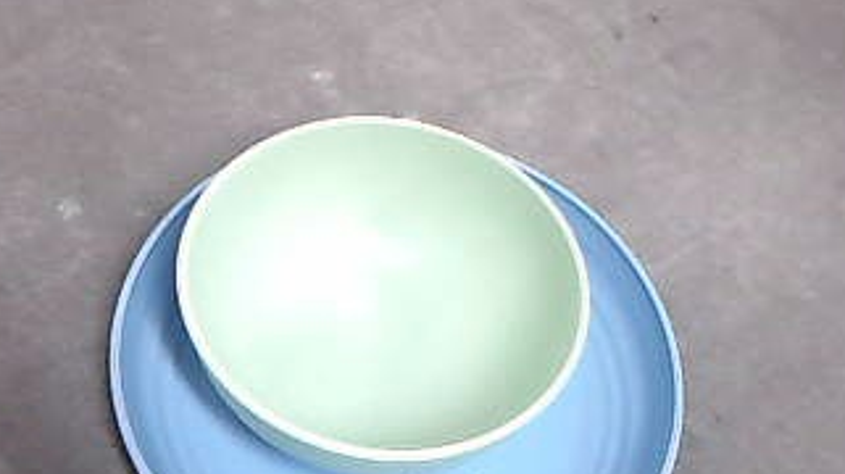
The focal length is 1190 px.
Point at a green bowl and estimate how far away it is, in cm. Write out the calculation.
Location: (383, 290)
Opposite edges: (186, 318), (582, 262)
Apparent size = √((582 - 186)² + (318 - 262)²) = 400 px
Physical size ≈ 14.1 cm
Depth = focal length · physical size / apparent size = 1190 · 14.1 / 400 = 41.9 cm
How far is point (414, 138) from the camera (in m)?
0.446
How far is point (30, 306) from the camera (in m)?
0.429
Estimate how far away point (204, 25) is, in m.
0.523
